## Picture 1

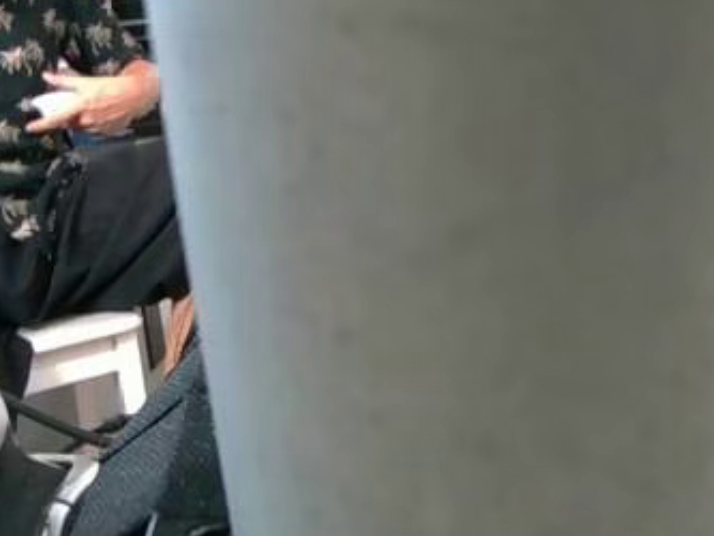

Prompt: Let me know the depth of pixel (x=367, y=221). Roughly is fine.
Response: ~5 centimetres

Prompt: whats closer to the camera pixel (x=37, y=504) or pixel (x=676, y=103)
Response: pixel (x=676, y=103)

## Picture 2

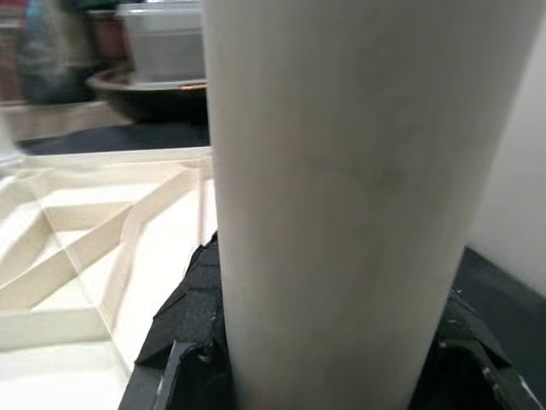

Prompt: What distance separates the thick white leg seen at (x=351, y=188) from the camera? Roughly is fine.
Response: ~5 centimetres

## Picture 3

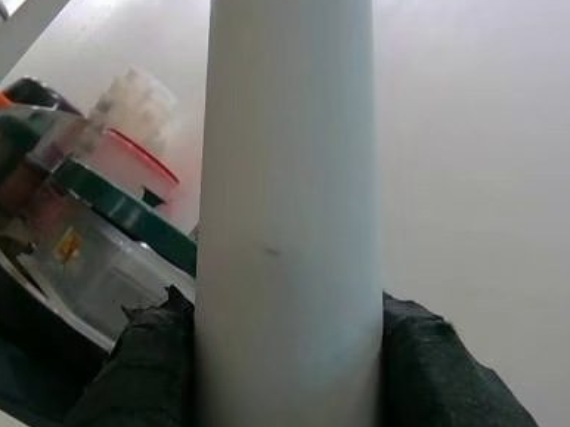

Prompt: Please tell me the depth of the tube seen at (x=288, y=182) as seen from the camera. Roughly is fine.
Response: ~8 centimetres

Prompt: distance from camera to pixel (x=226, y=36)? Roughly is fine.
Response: ~9 centimetres

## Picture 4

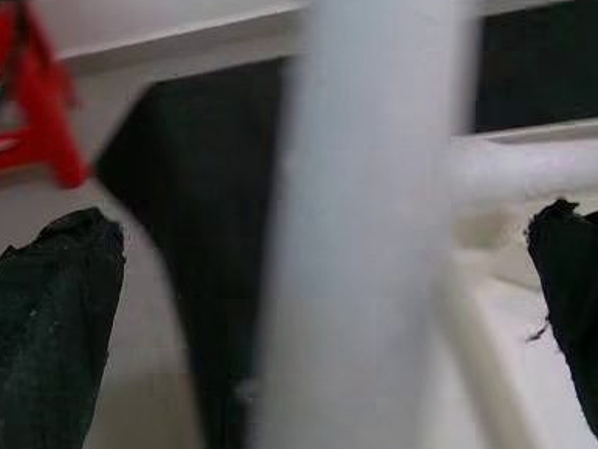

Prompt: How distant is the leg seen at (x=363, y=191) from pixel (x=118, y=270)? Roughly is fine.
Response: ~4 centimetres

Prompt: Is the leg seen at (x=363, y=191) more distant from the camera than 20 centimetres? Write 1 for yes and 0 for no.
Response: 0

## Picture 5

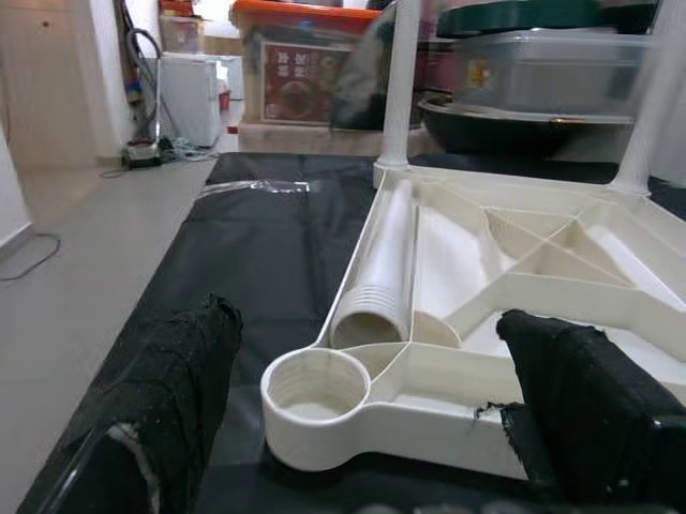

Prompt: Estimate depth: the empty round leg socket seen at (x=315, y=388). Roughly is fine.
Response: ~23 centimetres

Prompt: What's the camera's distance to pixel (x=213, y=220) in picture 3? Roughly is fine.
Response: ~8 centimetres

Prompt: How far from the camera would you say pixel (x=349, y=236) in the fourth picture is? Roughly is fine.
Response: ~10 centimetres

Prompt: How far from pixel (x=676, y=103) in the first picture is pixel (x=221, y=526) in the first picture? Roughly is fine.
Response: ~4 centimetres

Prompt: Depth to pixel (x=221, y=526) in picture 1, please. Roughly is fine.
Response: ~7 centimetres

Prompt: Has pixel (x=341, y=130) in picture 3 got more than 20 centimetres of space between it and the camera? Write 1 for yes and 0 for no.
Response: 0

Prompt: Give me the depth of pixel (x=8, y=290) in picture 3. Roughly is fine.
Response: ~86 centimetres

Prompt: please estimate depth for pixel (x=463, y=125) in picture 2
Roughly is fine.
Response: ~5 centimetres

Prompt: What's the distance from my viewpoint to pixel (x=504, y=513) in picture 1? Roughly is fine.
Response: ~6 centimetres

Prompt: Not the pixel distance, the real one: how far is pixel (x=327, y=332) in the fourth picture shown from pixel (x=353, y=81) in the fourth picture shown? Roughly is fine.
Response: ~4 centimetres

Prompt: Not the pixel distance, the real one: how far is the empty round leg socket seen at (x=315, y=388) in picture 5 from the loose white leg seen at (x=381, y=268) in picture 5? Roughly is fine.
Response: ~12 centimetres

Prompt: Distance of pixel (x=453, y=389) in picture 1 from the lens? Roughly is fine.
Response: ~5 centimetres

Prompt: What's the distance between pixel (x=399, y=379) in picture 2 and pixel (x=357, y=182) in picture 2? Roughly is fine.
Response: ~4 centimetres

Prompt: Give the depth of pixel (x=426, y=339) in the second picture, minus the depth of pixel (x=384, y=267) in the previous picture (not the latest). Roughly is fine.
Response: -4 centimetres

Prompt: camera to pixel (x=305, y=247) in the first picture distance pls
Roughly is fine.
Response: ~5 centimetres

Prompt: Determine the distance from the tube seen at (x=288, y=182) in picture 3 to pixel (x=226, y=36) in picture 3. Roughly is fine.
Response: ~3 centimetres

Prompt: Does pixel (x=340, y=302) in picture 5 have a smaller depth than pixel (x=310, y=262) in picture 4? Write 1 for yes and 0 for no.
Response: 0

